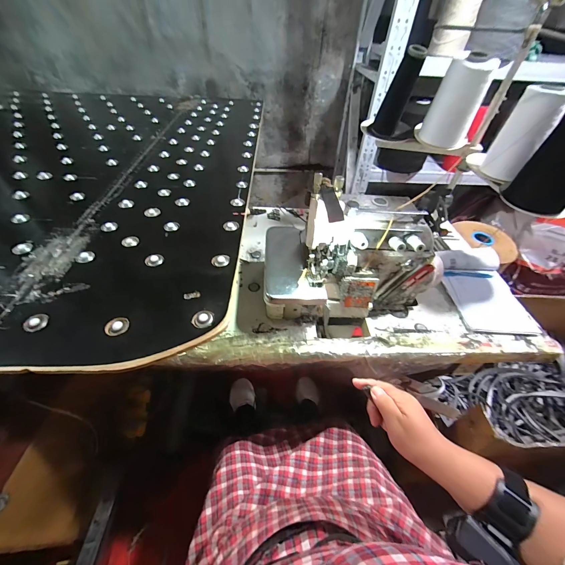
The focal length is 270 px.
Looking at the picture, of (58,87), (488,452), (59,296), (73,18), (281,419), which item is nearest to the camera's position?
(59,296)

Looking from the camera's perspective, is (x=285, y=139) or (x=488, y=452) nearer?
(x=488, y=452)

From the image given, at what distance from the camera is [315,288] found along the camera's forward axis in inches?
19.51

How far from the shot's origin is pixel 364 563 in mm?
198

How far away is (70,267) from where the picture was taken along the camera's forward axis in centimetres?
48.8

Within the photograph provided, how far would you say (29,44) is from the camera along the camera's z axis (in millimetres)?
1293

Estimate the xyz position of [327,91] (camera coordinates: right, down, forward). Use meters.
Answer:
(0.255, -1.078, 1.506)

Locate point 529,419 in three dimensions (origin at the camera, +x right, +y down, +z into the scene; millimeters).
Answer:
(867, 479, 935)

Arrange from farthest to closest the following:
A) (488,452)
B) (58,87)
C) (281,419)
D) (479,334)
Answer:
(58,87) > (281,419) > (488,452) > (479,334)

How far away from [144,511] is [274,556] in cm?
82.1

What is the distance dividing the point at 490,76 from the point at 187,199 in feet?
2.214

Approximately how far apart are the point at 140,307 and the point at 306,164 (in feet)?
5.503

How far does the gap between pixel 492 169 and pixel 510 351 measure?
391 mm

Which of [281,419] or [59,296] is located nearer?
[59,296]

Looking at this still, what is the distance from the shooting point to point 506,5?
90.9cm

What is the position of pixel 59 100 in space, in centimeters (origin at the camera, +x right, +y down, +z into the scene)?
(-97.8, -79.7, 116.8)

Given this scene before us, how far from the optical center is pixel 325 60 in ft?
4.588

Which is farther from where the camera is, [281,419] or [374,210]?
[281,419]

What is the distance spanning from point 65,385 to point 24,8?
5.501 feet

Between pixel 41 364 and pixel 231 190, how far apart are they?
0.518 m

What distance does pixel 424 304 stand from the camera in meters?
0.603

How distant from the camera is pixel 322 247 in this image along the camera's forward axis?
48.7 centimetres

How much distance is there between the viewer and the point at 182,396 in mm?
1034
